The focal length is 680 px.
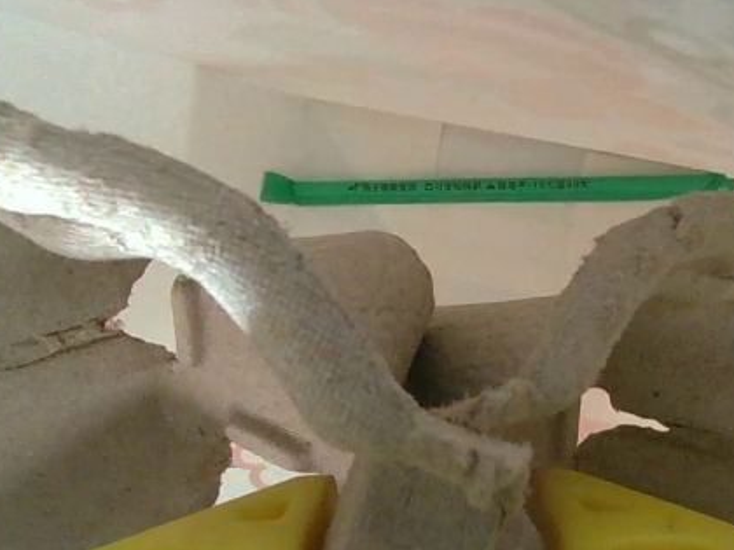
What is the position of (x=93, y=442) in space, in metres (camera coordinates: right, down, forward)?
(-0.046, 0.028, 0.121)

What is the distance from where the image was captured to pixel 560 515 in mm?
76

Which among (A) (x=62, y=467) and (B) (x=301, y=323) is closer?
(B) (x=301, y=323)

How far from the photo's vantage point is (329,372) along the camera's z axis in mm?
66

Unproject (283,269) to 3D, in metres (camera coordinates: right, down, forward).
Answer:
(-0.008, -0.001, 0.066)

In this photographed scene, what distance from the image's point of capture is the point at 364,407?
0.066 meters

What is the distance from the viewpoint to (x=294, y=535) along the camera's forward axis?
2.94 inches

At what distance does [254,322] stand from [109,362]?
0.067 metres

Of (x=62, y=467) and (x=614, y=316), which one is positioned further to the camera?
(x=62, y=467)

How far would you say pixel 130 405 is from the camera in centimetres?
12.5

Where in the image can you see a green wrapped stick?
(495, 187)

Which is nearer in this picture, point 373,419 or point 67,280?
point 373,419

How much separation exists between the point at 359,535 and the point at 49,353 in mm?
73

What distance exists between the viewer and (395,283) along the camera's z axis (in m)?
0.110

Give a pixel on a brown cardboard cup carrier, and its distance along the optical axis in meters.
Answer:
[687,351], 0.114 meters

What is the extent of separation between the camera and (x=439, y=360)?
0.395 feet

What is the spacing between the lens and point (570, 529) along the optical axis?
73mm
